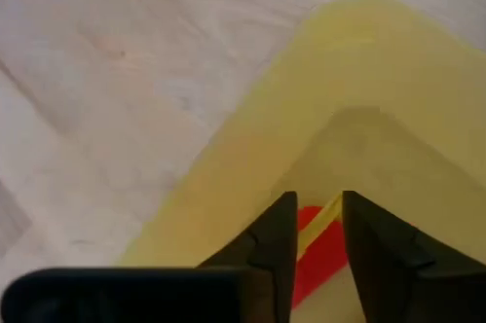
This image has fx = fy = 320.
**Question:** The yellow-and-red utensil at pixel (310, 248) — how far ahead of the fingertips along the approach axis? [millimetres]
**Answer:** 12 millimetres

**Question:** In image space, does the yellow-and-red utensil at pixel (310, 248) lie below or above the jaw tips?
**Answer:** below

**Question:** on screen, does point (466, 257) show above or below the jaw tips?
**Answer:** below

